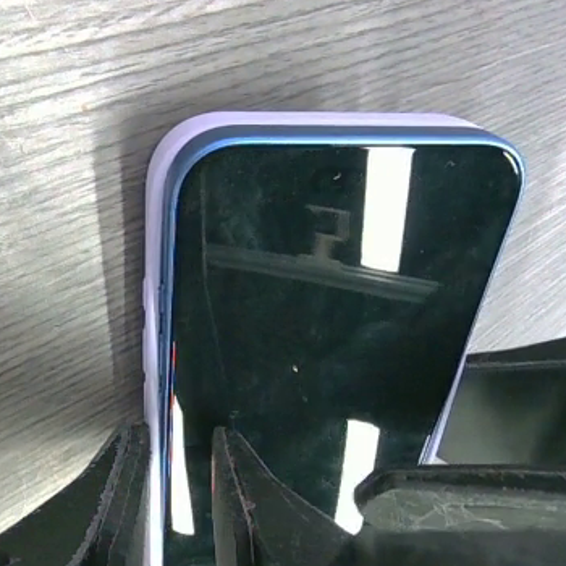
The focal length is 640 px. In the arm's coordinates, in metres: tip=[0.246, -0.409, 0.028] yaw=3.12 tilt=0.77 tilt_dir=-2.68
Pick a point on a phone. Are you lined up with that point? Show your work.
Phone: pixel (324, 244)
Spot straight below the gripper: (179, 438)
Error right in the picture ≈ 0.022 m
Error up in the picture ≈ 0.047 m
Picture right, in the arm's axes = (cos(yaw), sin(yaw)) = (cos(3.12), sin(3.12)) = (-1.000, 0.022)
Picture up, in the arm's axes = (-sin(yaw), cos(yaw)) = (-0.022, -1.000)
Move = error right · picture right + error up · picture up = 0.022 · (-1.000, 0.022) + 0.047 · (-0.022, -1.000) = (-0.023, -0.047) m
New position = tip + move = (0.246, -0.409) + (-0.023, -0.047) = (0.223, -0.456) m
Distance to move = √((-0.023)² + (-0.047)²) = 0.052 m
Lined up (within 0.02 m)? 0.052 ≥ 0.02, so no
